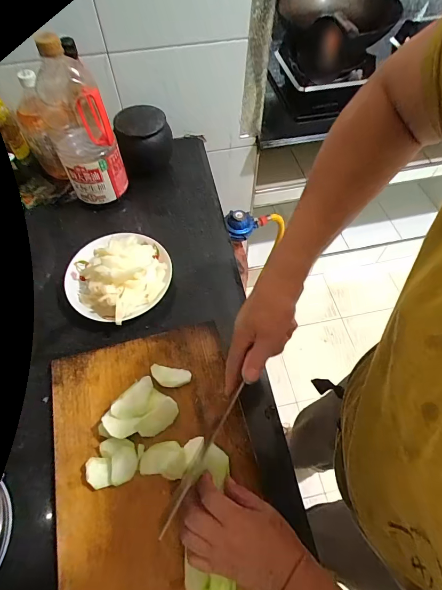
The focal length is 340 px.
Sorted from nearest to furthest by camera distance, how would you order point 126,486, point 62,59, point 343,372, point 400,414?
point 400,414, point 126,486, point 62,59, point 343,372

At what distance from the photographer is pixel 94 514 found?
0.424m

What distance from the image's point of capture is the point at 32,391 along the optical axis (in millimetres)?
507

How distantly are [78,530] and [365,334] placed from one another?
3.955 feet

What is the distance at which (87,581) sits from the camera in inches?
15.33

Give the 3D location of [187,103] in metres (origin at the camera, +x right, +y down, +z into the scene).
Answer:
(-0.073, -0.424, 0.740)

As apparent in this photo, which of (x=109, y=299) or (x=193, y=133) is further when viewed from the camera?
(x=193, y=133)

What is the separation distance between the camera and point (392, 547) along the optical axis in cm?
26.0

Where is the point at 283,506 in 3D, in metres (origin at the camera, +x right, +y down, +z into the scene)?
(0.078, 0.265, 0.421)

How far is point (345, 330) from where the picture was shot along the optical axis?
53.49 inches

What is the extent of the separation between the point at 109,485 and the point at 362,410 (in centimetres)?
33.3

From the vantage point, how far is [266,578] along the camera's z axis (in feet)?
1.074

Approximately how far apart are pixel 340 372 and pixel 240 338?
1019 mm

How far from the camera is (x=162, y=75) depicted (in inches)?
26.63

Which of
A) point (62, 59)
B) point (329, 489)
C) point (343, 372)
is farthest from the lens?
point (343, 372)

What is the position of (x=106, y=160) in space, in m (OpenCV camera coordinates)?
(-0.213, -0.252, 0.626)

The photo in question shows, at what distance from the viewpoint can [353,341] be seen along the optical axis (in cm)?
133.0

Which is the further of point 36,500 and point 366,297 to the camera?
point 366,297

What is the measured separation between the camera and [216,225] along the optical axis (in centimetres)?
72.6

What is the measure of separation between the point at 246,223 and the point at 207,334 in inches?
15.29

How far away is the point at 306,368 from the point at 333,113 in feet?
2.792

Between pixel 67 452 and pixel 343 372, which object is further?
pixel 343 372

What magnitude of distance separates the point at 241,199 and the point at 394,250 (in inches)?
31.99
